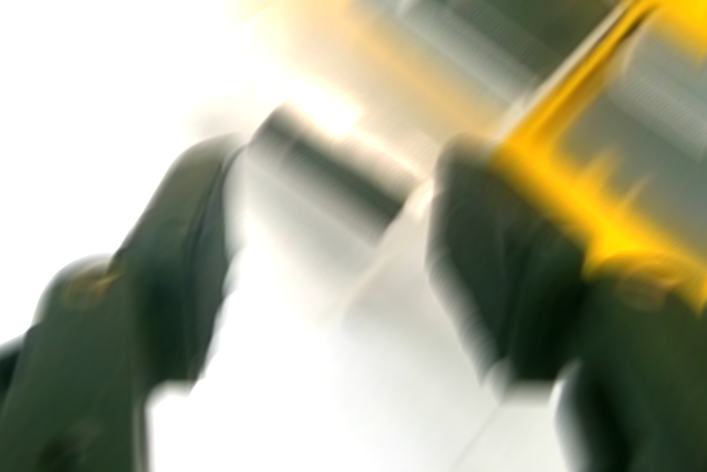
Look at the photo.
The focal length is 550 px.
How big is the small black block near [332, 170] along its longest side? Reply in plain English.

The estimate for the length of the small black block near [332, 170] is 0.060 metres.

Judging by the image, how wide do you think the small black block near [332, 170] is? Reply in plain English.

The physical width of the small black block near [332, 170] comes out to 0.017 metres.

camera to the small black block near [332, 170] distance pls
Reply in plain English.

Measured from the camera, the small black block near [332, 170] is 0.205 metres away.

